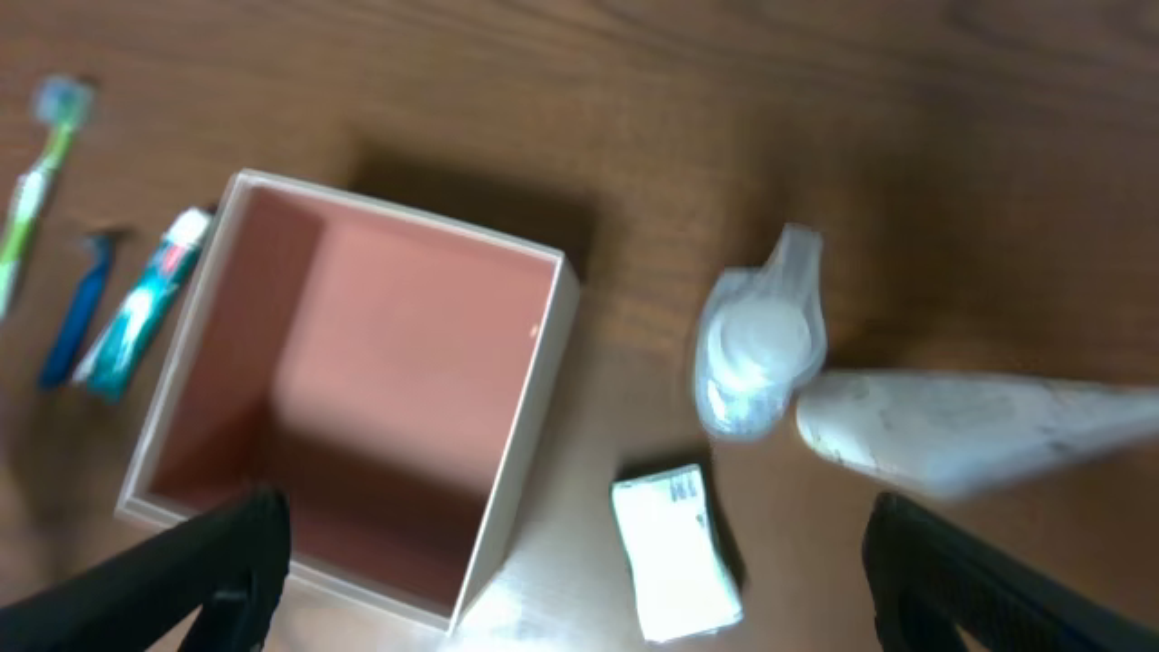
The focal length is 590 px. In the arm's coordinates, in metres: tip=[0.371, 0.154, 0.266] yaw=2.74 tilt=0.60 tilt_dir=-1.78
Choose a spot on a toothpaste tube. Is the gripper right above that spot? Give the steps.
Toothpaste tube: pixel (105, 368)
Spot straight below the gripper: (633, 448)
Error right in the image ≈ -0.362 m
Error up in the image ≈ 0.048 m
Image right, in the arm's axes = (cos(yaw), sin(yaw)) = (cos(2.74), sin(2.74)) = (-0.920, 0.391)
Image up, in the arm's axes = (-sin(yaw), cos(yaw)) = (-0.391, -0.920)
Move = error right × image right + error up × image up = -0.362 × (-0.920, 0.391) + 0.048 × (-0.391, -0.920) = (0.314, -0.186) m
Target = tip + move = (0.371, 0.154) + (0.314, -0.186) = (0.685, -0.032) m
Distance to move = √(0.314² + (-0.186)²) = 0.365 m
Lined up (within 0.02 m)? 0.365 ≥ 0.02, so no
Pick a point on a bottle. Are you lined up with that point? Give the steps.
Bottle: pixel (763, 345)
Spot straight below the gripper: (633, 448)
Error right in the image ≈ 0.052 m
Error up in the image ≈ 0.045 m
Image right, in the arm's axes = (cos(yaw), sin(yaw)) = (cos(2.74), sin(2.74)) = (-0.920, 0.391)
Image up, in the arm's axes = (-sin(yaw), cos(yaw)) = (-0.391, -0.920)
Move = error right × image right + error up × image up = 0.052 × (-0.920, 0.391) + 0.045 × (-0.391, -0.920) = (-0.065, -0.021) m
Target = tip + move = (0.371, 0.154) + (-0.065, -0.021) = (0.306, 0.133) m
Distance to move = √((-0.065)² + (-0.021)²) = 0.068 m
Lined up (within 0.02 m)? 0.068 ≥ 0.02, so no
